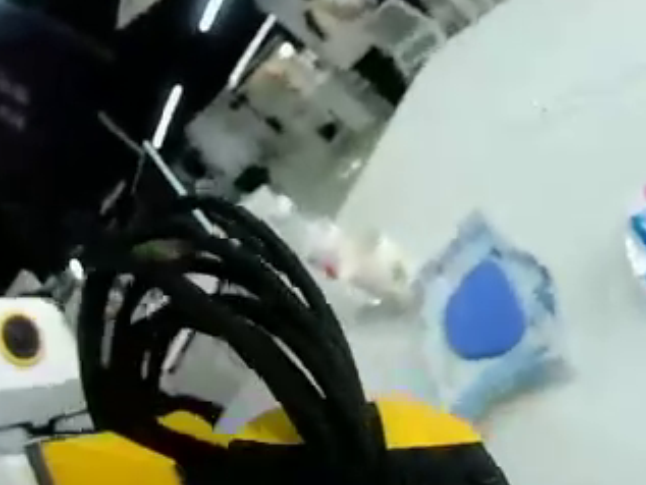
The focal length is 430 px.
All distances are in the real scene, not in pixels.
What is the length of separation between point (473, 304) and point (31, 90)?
793 mm

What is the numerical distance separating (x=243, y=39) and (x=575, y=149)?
16.187 ft

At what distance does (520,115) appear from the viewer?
0.527 meters

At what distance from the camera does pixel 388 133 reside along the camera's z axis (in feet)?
3.243

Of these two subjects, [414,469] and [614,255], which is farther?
[614,255]

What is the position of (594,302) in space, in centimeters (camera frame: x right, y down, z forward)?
(19.8, 5.0, 27.1)

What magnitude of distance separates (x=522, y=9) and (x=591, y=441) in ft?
2.873

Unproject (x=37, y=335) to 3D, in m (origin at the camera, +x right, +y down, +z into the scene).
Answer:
(-0.137, 0.048, 0.172)

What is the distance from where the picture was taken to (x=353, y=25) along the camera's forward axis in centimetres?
294.2

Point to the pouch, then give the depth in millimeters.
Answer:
(490, 316), 346 millimeters

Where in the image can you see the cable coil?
(255, 316)

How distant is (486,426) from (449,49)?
3.327 feet

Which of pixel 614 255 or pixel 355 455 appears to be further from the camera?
pixel 614 255

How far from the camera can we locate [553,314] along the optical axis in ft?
0.946

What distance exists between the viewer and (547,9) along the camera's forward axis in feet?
2.137

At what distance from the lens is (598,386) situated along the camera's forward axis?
0.229m

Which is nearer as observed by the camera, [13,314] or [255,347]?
[255,347]

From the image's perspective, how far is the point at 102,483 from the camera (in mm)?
91

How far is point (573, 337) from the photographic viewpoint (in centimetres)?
27.0
